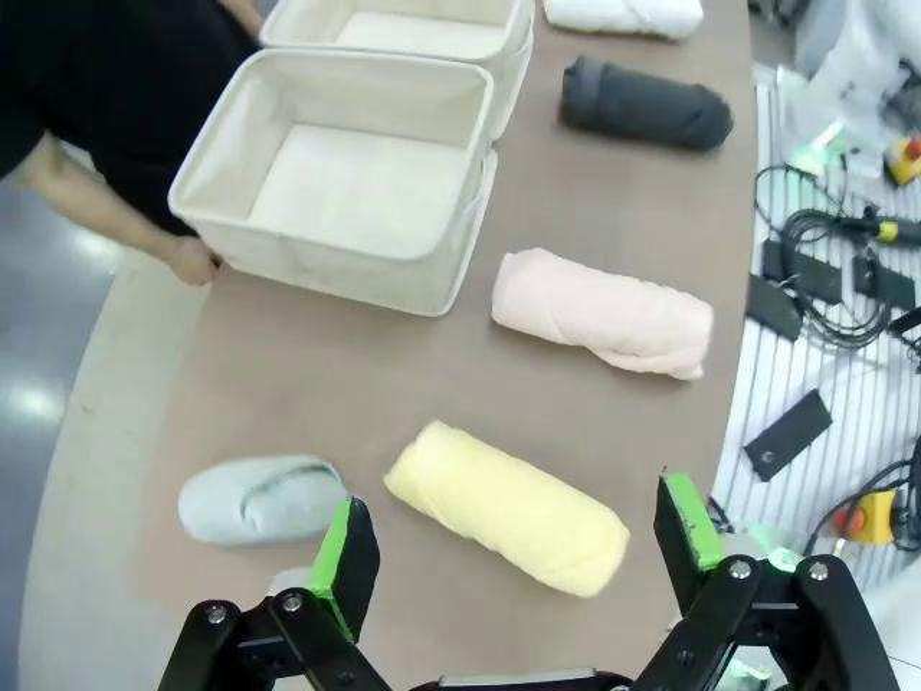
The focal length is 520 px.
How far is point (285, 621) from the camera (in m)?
0.089
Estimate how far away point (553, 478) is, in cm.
45.2
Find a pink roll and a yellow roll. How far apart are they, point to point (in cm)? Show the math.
Pink roll: at (643, 327), depth ~ 45.6 cm
Yellow roll: at (561, 536), depth ~ 41.8 cm
Gap in the image plane ~ 19.6 cm
Depth gap = 45.6 - 41.8 = 3.8 cm
Total distance = sqrt(gap in the image plane**2 + depth gap**2) = sqrt(19.6**2 + 3.8**2) = 20.0 cm
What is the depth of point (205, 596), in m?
0.479
